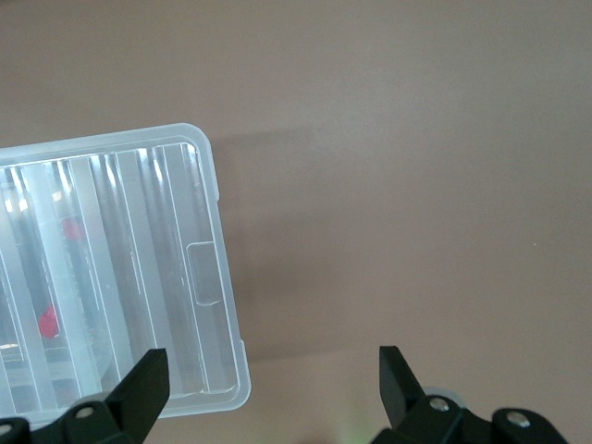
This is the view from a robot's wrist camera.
(1) camera to the surface at 365,154 distance pls
I need it in cm. Number only.
Solution: 62.2
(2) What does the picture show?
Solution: A translucent plastic box with a ridged lid and a few items inside sits on a plain brownish surface, with two black gripper fingers at the bottom edge.
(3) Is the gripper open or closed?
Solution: The gripper is open.
(4) Where along the depth axis is the surface at 570,25, counting from the camera, in cm? Number only.
Solution: 58.8
(5) distance from camera to the brown table at pixel 416,184, in cm? Number only.
Solution: 63.0
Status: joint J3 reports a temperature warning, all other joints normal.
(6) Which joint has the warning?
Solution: J3
(7) Next, the distance between the brown table at pixel 416,184 and the surface at 570,25. I need it in cm. Number only.
Solution: 35.6
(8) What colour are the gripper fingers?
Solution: Black
